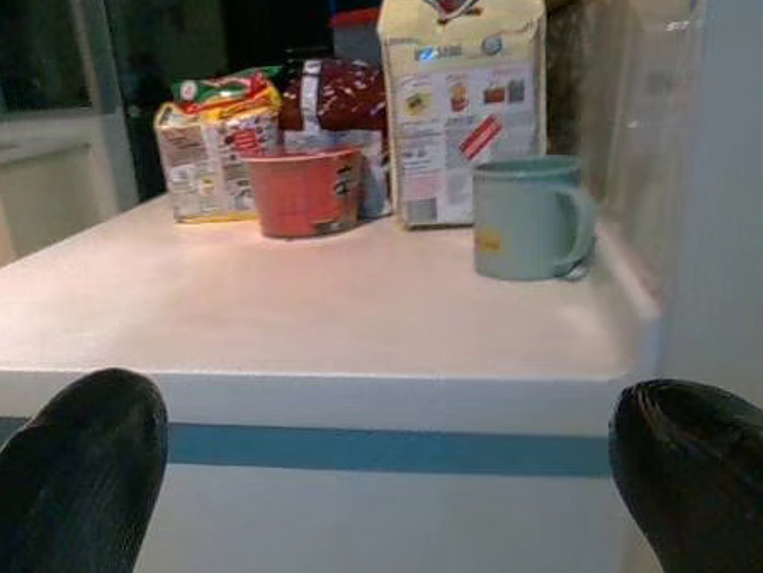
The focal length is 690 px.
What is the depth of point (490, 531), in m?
0.43
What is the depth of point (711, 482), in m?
0.08
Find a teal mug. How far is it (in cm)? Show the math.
Pixel: (534, 215)
Edge pixels: (474, 219), (594, 216)
Apparent span = sqrt((594 - 474)^2 + (219 - 216)^2) = 120 px
Physical span ≈ 8.9 cm
Distance from the camera = focal length * physical span / apparent span = 690 * 8.9 / 120 = 51.2 cm
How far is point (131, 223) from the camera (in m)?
0.89
